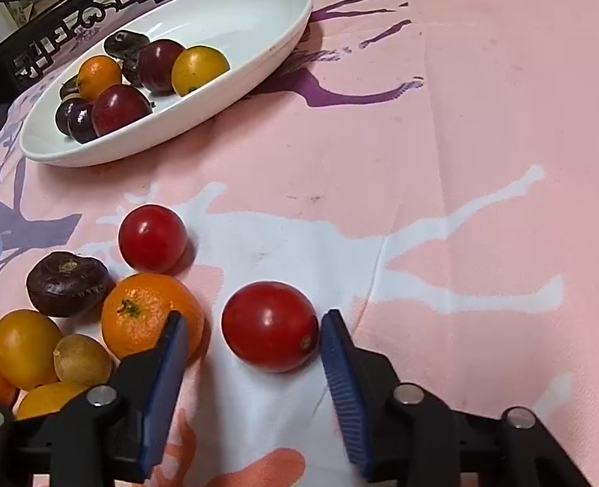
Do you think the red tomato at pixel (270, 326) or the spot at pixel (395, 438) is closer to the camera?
the spot at pixel (395, 438)
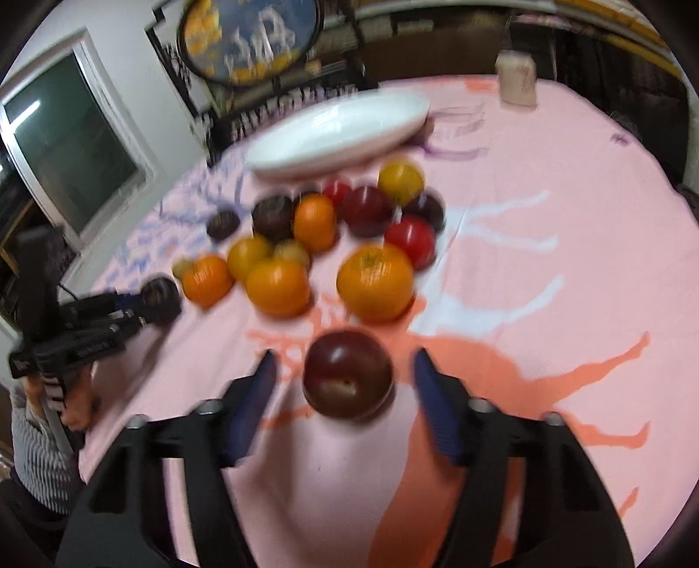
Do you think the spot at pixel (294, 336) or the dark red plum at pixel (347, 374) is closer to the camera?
the dark red plum at pixel (347, 374)
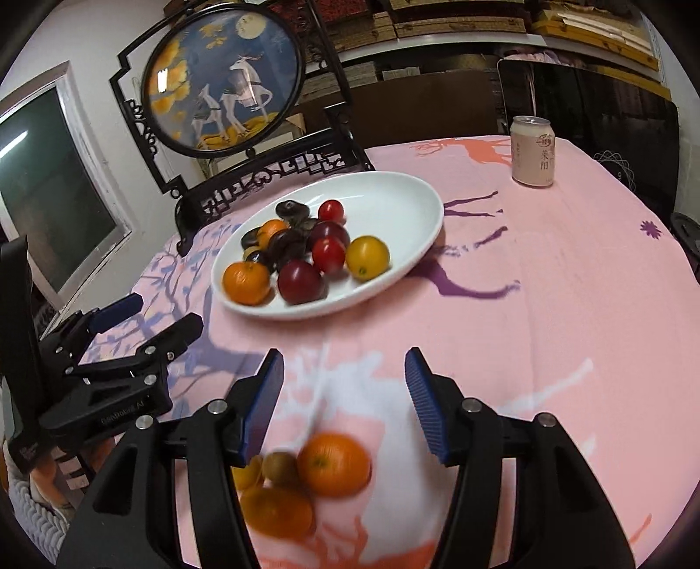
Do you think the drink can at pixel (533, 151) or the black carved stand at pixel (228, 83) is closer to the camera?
the drink can
